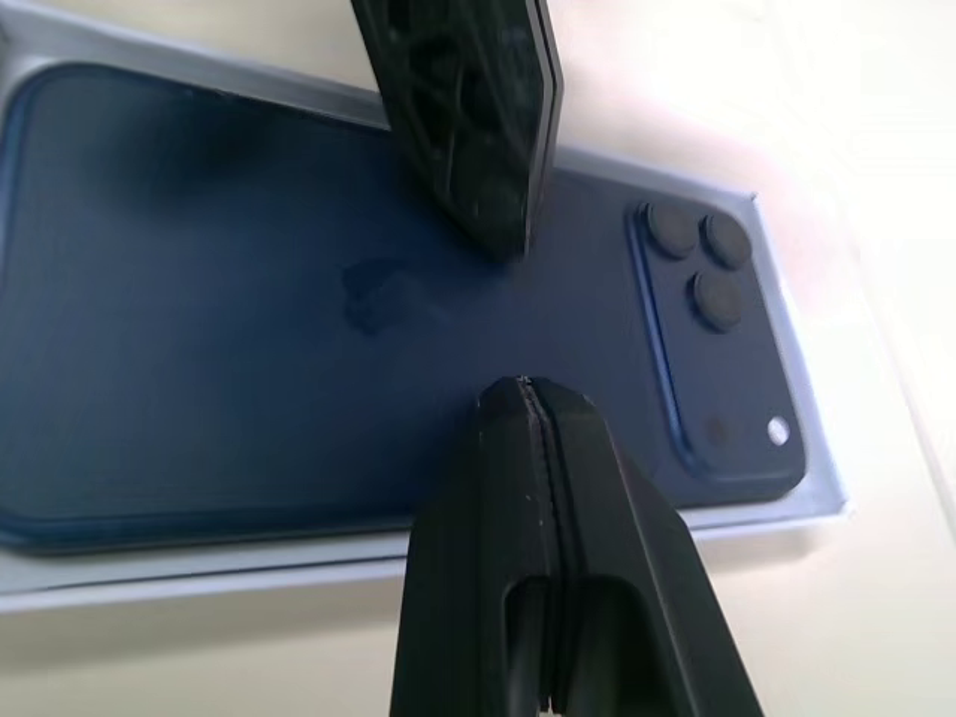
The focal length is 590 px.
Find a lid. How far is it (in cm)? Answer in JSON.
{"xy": [466, 67], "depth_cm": 9.1}
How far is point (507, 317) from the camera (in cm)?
10.7
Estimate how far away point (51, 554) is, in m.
0.072
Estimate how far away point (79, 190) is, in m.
0.084
